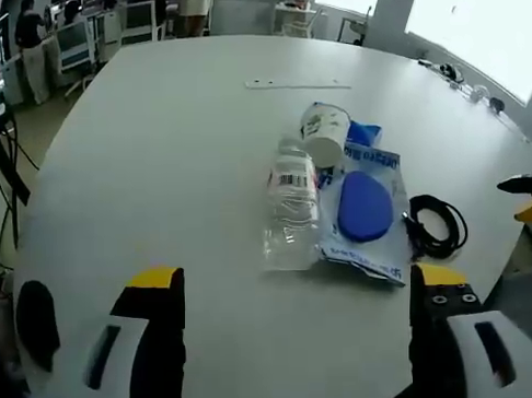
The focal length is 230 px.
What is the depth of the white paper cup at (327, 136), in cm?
31.4
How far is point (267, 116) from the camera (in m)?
0.412
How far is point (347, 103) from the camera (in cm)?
52.0
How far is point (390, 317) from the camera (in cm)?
18.7
